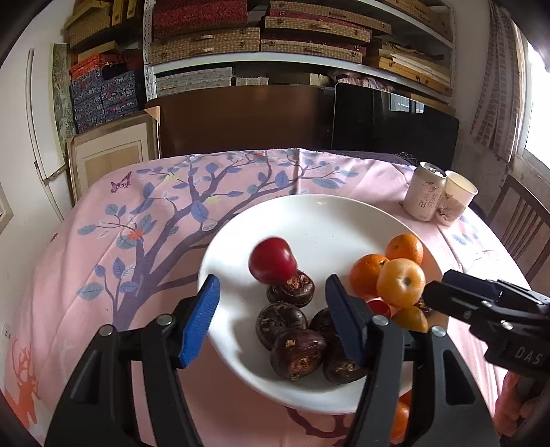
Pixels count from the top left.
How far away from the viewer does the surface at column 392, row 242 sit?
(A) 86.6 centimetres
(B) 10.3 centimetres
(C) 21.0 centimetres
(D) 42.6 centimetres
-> C
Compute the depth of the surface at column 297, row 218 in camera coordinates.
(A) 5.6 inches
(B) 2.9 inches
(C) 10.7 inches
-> C
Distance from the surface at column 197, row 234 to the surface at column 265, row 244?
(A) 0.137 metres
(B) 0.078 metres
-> A
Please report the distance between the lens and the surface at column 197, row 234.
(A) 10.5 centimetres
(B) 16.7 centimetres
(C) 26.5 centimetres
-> C
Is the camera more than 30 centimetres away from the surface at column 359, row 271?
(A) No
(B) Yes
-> A
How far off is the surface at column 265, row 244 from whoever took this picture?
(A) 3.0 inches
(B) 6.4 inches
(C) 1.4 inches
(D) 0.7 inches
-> B
